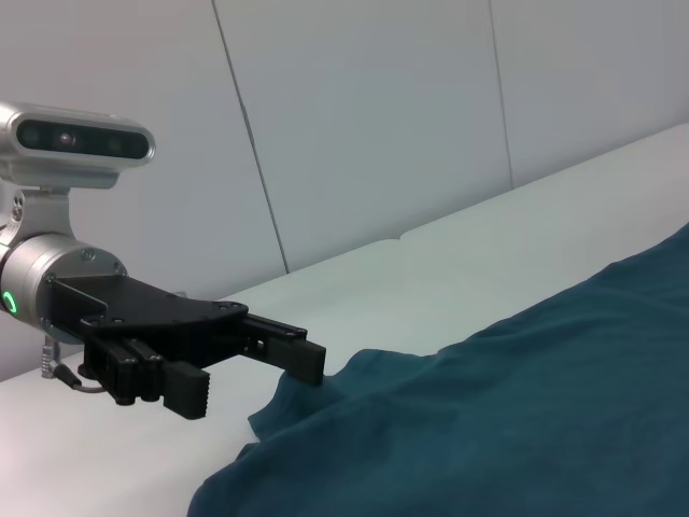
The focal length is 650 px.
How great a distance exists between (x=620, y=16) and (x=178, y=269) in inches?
30.05

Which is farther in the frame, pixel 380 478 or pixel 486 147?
pixel 486 147

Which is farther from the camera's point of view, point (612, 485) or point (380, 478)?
point (380, 478)

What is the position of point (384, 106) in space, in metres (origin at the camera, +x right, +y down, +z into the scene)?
(0.048, -0.216, 0.915)

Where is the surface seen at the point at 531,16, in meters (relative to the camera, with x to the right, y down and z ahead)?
(0.262, -0.354, 0.954)

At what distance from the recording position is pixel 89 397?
2.266ft

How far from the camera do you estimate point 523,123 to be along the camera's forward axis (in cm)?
101.0

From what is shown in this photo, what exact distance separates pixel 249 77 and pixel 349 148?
169mm

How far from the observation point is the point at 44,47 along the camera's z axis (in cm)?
73.7

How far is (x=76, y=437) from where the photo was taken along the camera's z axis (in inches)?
24.33

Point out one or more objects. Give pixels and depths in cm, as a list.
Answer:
- shirt (517,421): 48.2 cm

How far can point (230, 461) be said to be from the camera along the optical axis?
1.725 ft

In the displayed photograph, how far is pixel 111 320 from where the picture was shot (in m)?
0.357

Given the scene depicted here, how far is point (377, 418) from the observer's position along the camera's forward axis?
0.513 meters

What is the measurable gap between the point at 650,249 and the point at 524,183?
376mm

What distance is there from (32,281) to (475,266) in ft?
1.674

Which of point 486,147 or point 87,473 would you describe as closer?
point 87,473

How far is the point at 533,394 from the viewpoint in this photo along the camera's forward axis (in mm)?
508
